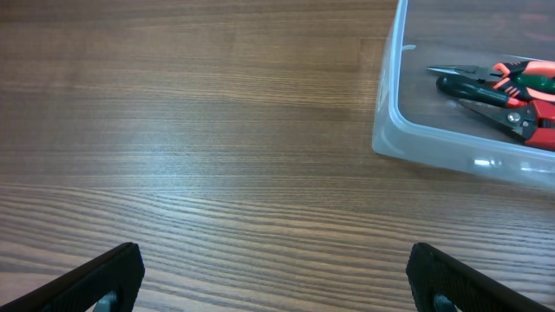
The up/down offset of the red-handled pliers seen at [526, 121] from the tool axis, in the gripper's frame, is 26 mm down.
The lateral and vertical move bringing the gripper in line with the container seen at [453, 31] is 224 mm right and 60 mm up.
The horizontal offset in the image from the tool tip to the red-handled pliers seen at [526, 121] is 269 mm right.
